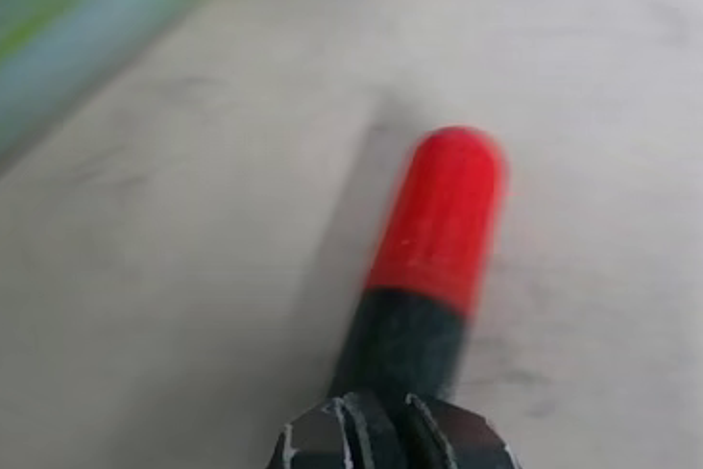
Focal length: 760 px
- What gripper opening do I need for the red marker?
- 16 millimetres
